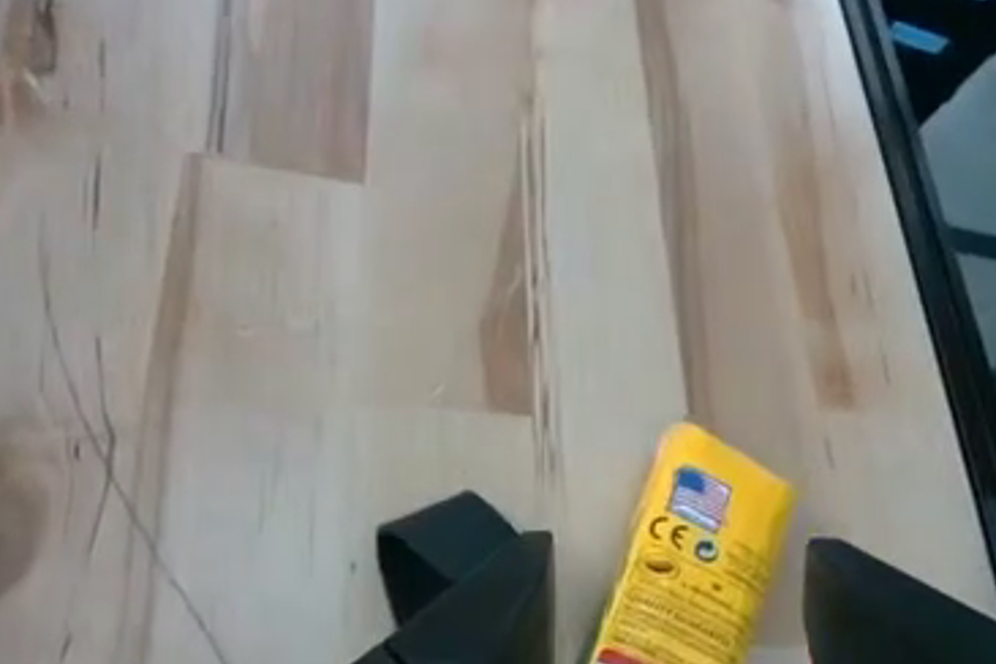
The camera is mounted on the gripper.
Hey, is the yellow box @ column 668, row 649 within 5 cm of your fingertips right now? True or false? False
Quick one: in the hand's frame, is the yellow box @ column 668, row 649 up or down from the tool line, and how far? Down: 5.3 cm
